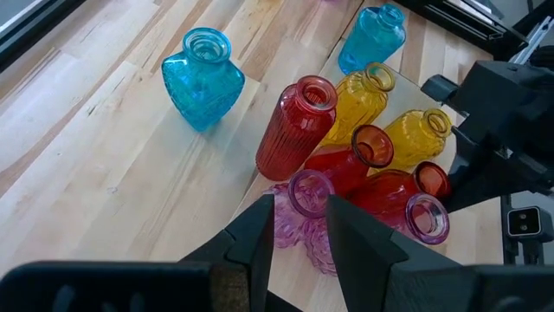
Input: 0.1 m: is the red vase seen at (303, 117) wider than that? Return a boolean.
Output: False
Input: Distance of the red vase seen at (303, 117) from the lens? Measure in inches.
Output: Approximately 9.3 in
